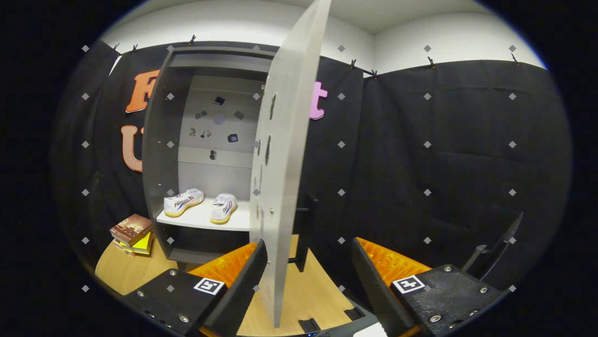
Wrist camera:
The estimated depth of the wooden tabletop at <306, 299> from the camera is 51 cm.
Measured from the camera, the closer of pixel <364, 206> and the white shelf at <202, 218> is the white shelf at <202, 218>.
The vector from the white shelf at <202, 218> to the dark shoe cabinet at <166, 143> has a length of 33 cm.
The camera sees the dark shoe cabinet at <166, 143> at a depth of 53 cm.
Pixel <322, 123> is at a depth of 105 cm.
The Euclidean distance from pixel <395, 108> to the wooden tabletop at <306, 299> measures 114 cm.
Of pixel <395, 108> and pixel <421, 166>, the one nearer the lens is pixel <421, 166>.
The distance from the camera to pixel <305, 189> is 110 cm.
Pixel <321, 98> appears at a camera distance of 102 cm.
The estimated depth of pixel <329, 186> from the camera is 113 cm.
